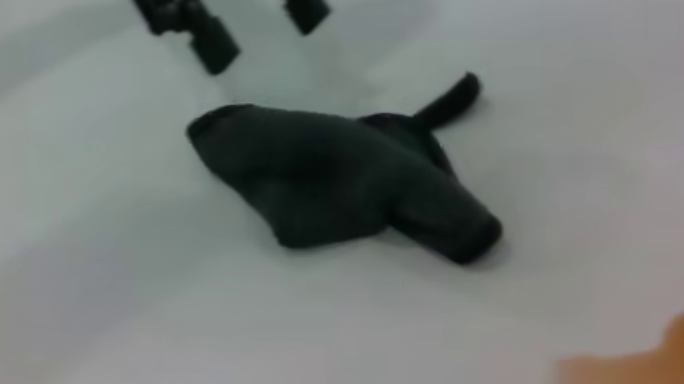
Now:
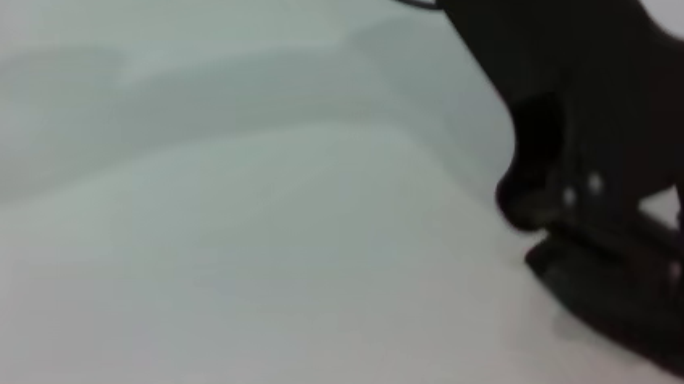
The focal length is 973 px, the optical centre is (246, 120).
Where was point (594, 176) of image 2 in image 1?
moved
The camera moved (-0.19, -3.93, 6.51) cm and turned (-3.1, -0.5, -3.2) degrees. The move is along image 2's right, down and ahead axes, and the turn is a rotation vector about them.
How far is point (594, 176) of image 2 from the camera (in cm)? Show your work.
Same point in image 1: it moved, so can't triangulate
Estimated depth ≈ 28.4 cm
